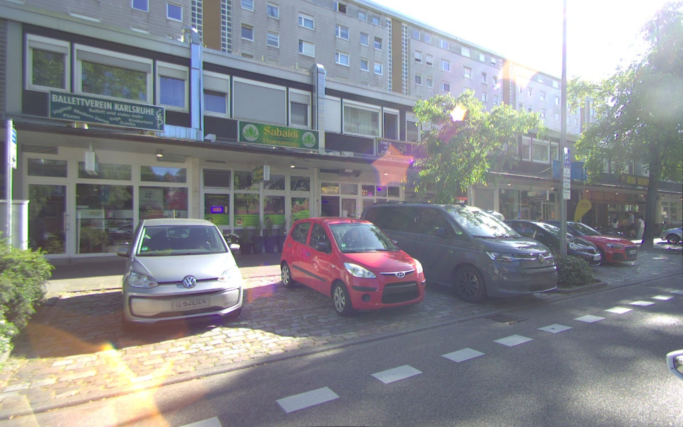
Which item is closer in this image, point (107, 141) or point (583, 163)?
point (107, 141)

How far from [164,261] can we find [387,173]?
521 inches

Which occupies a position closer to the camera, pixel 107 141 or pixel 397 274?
pixel 397 274

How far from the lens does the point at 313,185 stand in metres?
14.9

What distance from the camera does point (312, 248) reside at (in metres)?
6.59

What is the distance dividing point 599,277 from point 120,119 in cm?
1346

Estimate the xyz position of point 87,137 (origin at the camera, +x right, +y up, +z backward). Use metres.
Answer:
(-7.00, 2.07, -9.57)

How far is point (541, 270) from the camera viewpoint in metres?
6.55

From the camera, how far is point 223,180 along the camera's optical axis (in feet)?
46.8

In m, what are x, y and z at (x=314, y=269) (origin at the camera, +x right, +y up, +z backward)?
(-0.54, -0.93, -6.38)

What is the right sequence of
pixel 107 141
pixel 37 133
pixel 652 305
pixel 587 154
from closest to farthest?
pixel 652 305, pixel 37 133, pixel 107 141, pixel 587 154

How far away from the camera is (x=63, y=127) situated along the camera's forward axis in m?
8.78

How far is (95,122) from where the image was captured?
9.44 meters

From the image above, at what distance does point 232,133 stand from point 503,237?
10.2 m

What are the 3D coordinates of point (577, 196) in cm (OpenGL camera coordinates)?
(1740, 141, -2606)

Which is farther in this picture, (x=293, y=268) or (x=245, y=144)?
(x=245, y=144)

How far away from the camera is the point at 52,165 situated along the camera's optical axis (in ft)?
34.6

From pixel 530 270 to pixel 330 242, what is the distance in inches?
142

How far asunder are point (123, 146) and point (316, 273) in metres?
8.48

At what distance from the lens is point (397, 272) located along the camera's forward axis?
18.2ft

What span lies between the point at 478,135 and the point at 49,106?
11068 mm

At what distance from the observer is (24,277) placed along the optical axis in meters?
4.70

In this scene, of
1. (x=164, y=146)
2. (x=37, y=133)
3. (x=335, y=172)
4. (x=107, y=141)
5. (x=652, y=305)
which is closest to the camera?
(x=652, y=305)
